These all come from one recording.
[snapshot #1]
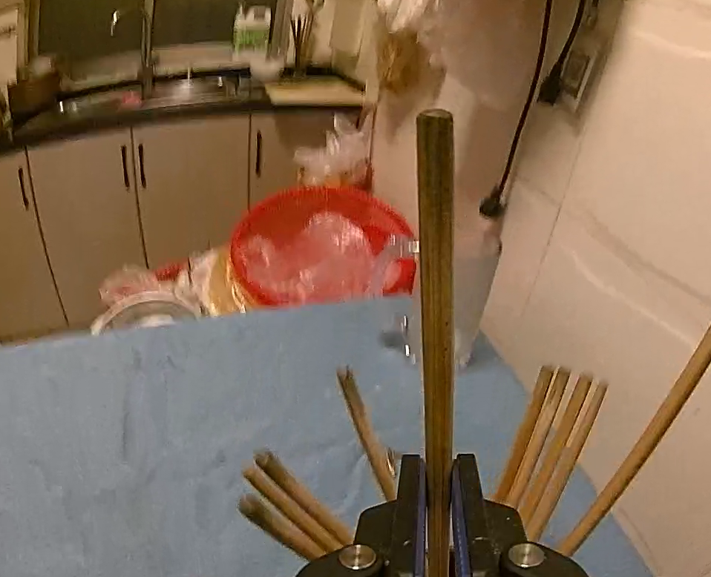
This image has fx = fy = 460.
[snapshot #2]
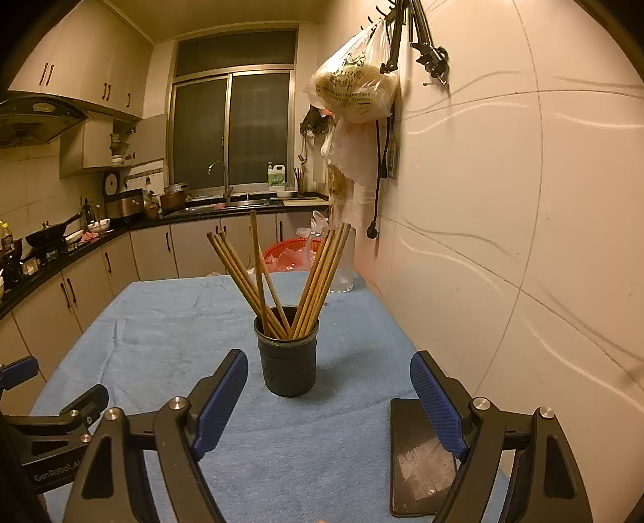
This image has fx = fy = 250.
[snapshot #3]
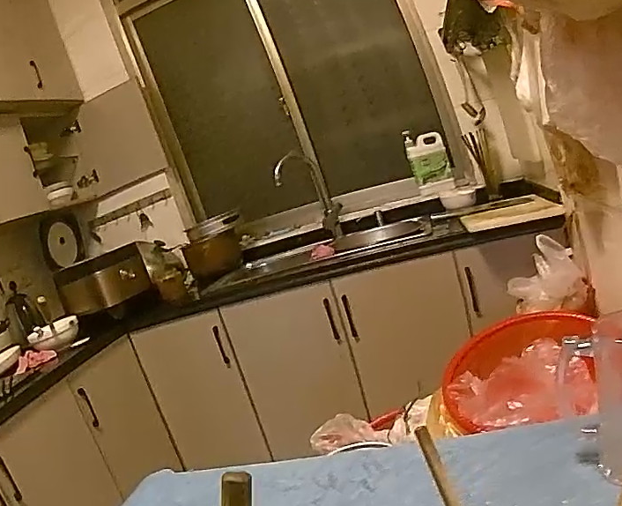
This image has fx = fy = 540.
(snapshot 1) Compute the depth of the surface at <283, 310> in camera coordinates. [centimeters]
About 54.8 centimetres.

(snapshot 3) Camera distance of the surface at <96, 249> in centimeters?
About 228.5 centimetres.

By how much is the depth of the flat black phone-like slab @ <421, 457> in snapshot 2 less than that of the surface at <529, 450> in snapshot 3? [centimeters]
33.3 centimetres.

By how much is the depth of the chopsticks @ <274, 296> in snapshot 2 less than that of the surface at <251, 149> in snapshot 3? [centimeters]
185.6 centimetres.

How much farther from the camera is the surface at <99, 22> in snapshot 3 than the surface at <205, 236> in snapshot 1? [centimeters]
64.8 centimetres.

